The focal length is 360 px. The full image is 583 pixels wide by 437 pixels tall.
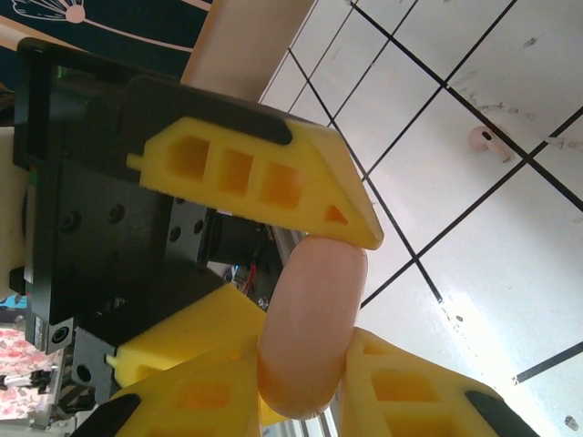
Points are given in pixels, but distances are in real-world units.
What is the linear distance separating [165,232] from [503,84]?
24.2 centimetres

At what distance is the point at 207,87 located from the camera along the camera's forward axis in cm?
62.9

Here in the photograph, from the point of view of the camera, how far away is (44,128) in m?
0.098

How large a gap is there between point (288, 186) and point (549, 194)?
191 mm

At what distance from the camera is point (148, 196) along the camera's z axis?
4.84 inches

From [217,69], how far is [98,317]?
0.583 metres

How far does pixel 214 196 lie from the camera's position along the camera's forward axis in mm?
88

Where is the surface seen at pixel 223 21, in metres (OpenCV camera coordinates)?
(-0.106, -0.315, 0.560)

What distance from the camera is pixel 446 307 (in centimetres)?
24.4

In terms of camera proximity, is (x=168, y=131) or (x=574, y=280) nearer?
(x=168, y=131)

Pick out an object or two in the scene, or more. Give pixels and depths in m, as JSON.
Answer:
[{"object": "table", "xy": [510, 274], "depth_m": 0.215}, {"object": "case", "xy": [311, 328], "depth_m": 0.080}]

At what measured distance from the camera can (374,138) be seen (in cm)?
34.0

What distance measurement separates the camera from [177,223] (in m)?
0.138

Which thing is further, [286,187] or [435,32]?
[435,32]

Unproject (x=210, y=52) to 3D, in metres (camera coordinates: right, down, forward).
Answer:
(-0.132, -0.280, 0.589)

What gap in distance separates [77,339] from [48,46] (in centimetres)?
8.1

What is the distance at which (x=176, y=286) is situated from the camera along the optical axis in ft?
0.435

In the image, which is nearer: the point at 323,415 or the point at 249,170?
the point at 249,170
